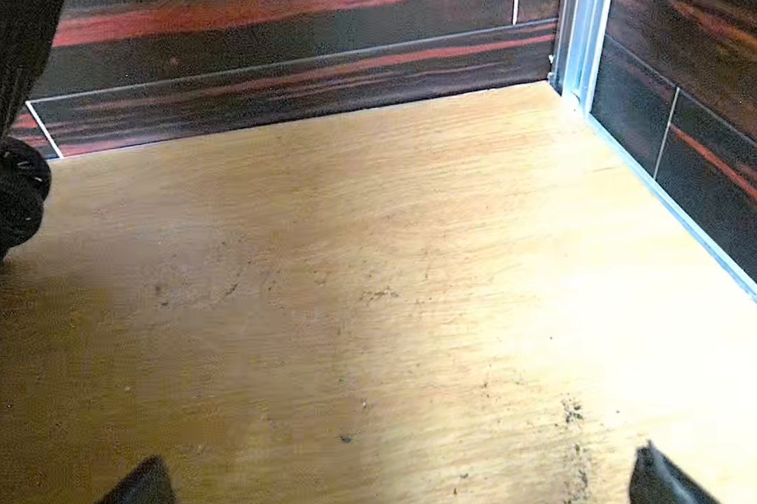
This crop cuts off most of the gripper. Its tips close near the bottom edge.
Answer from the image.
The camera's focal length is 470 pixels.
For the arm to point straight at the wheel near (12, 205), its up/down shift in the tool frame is 0.035 m down.
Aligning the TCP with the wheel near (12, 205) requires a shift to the left.
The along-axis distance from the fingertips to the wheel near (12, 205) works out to 0.192 m.
